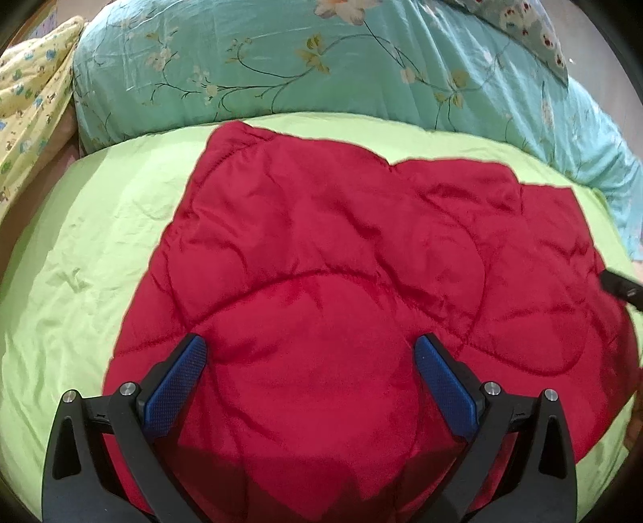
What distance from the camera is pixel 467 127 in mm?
369

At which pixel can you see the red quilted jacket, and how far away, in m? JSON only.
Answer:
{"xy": [342, 281], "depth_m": 0.122}

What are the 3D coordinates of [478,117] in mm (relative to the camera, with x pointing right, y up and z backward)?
(333, 291, -347)

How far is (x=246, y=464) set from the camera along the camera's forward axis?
82 mm

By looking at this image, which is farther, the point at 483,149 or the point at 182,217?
the point at 483,149

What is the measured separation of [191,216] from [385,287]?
0.117m

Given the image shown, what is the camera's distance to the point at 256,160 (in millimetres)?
147

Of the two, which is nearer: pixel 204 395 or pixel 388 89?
pixel 204 395

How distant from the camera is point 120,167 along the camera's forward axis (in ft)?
1.049

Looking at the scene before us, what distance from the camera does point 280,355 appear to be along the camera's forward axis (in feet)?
0.347

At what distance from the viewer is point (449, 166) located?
173mm

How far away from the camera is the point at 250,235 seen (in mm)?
124

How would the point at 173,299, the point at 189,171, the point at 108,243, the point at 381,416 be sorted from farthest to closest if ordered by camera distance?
1. the point at 189,171
2. the point at 108,243
3. the point at 173,299
4. the point at 381,416

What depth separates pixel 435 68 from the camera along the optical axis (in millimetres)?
290

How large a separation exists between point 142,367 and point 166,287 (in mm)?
46

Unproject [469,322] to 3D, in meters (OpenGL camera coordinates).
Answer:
(0.088, -0.032, -0.114)

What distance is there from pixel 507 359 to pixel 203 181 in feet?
0.690

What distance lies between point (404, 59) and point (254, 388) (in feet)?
1.550
